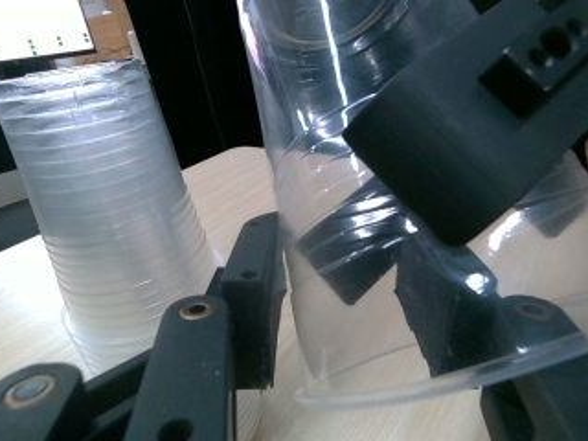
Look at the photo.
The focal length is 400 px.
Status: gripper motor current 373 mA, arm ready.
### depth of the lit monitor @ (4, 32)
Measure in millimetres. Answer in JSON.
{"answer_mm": 1374}

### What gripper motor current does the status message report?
373 mA

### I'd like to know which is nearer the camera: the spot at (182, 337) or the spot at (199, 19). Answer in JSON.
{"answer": "spot at (182, 337)"}

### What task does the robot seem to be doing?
handling or stacking plastic cups

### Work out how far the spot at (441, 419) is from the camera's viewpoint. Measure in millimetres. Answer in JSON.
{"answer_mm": 200}

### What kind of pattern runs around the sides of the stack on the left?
horizontal ridges

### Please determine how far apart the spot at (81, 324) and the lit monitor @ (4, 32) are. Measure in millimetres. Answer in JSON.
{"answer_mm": 1671}

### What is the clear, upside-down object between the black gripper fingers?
a plastic cup

